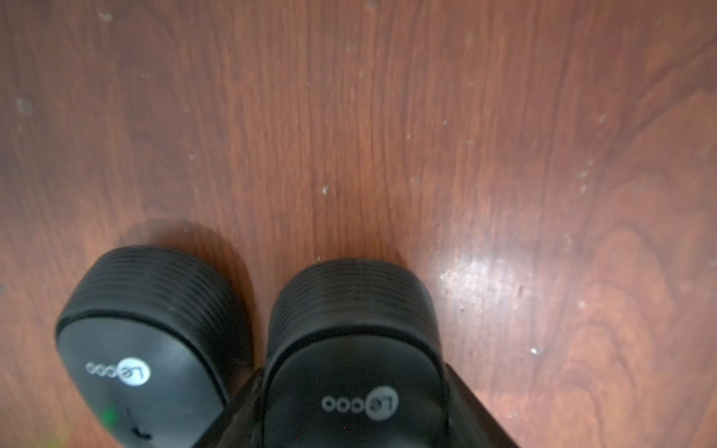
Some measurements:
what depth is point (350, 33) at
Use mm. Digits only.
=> 78
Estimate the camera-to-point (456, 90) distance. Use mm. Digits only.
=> 79
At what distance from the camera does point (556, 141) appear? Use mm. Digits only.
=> 81
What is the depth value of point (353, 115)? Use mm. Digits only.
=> 83
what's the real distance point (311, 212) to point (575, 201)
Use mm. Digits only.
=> 91
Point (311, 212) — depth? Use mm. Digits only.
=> 93
